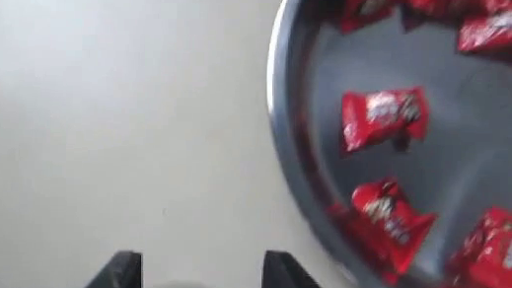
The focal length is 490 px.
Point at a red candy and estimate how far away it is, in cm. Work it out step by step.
Location: (380, 116)
Endpoints: (383, 91), (386, 139)
Span in pixels = sqrt((386 - 383)**2 + (139 - 91)**2) = 48 px
True span ~ 2.4 cm
Distance = focal length * true span / span in pixels = 490 * 2.4 / 48 = 24.5 cm
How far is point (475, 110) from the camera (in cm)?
24.9
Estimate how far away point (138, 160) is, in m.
0.258
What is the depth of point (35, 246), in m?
0.255
